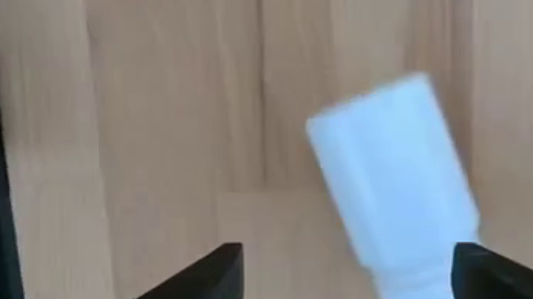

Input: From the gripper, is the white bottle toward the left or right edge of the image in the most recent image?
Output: right
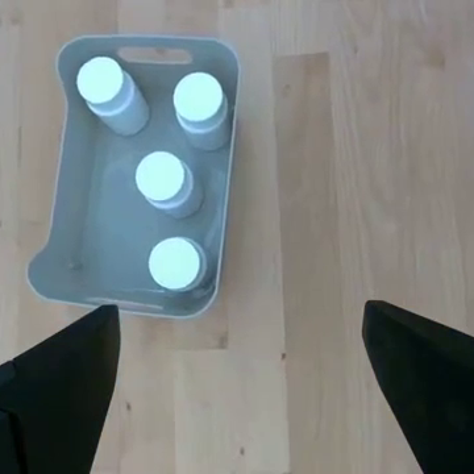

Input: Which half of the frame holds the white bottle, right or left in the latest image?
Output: left
